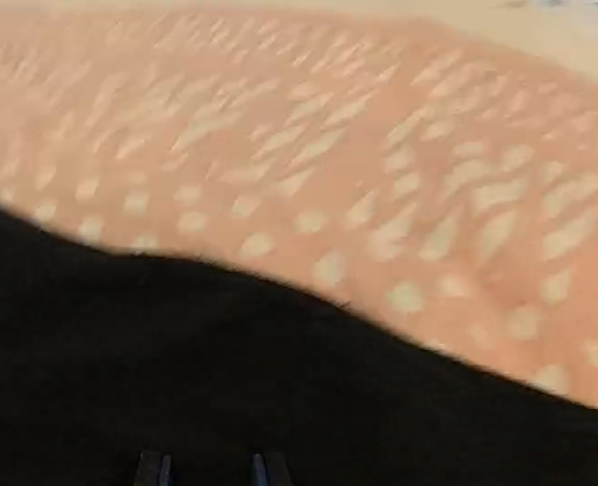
### Estimate how far the surface at (185,271) lies from the surface at (340,104) in the physical scene.
(a) 5.2 cm
(b) 23.3 cm
(c) 49.5 cm
(d) 11.0 cm
(d)

### Which is closer: the surface at (432,233), the surface at (538,349)?
(a) the surface at (432,233)
(b) the surface at (538,349)
(b)

### Please tell me whether the surface at (185,271) or the surface at (313,130) is farther from the camera.
(a) the surface at (313,130)
(b) the surface at (185,271)
(a)

### What distance is the surface at (65,69) from the camera at?
(a) 43.6 cm
(b) 69.4 cm
(c) 27.4 cm
(c)

### In this photo, does the surface at (55,182) lie less than 10 cm from the point the shot was taken from?
(a) Yes
(b) No
(b)

### If you stretched a string from the surface at (65,69) straight to the surface at (55,182), how long would it be?
(a) 28.9 cm
(b) 47.4 cm
(c) 10.7 cm
(d) 17.6 cm
(c)

### Can you tell how far the surface at (340,104) is from the camera?
(a) 43.2 cm
(b) 84.9 cm
(c) 11.2 cm
(d) 22.0 cm
(d)

